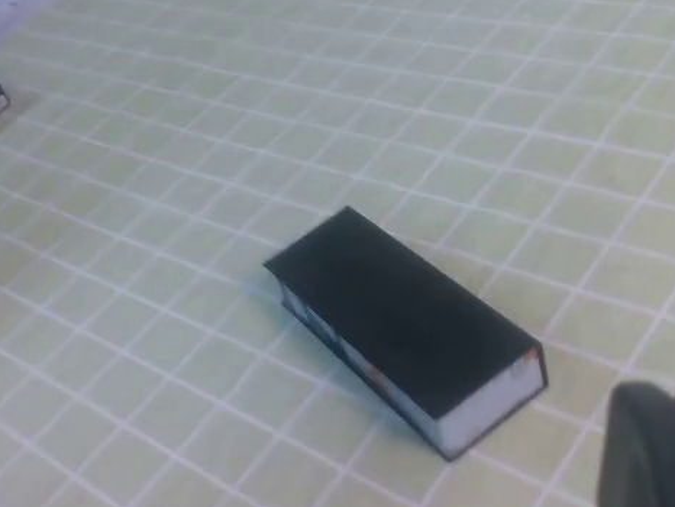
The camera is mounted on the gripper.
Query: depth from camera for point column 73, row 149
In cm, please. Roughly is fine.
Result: 81 cm
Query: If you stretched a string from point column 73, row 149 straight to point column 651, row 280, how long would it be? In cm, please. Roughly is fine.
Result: 52 cm
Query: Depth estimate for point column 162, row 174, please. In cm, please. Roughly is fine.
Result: 73 cm
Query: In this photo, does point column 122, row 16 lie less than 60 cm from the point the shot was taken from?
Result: no
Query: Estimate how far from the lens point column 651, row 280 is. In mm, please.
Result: 524 mm
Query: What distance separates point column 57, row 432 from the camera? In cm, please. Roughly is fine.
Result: 55 cm
